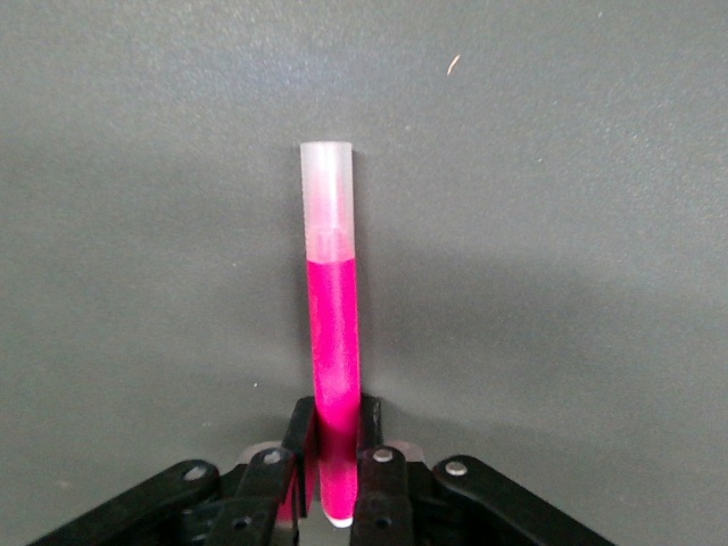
From the lens, the pink marker at (x=334, y=353) is about 133 millimeters away.
Point (x=206, y=315) lies at a distance from the pink marker at (x=334, y=353) of about 52 millimeters.
Between point (x=595, y=460) and point (x=127, y=43), the one lying at greater depth is point (x=595, y=460).
Between point (x=127, y=43) and point (x=595, y=460), the distance is 215 millimeters.
The distance from the camera to point (x=688, y=468) comes out to 166 millimeters.
Checking point (x=337, y=156) against point (x=51, y=175), the one with less depth is point (x=337, y=156).
The estimated depth of point (x=626, y=463) from the camera is 166 millimeters.
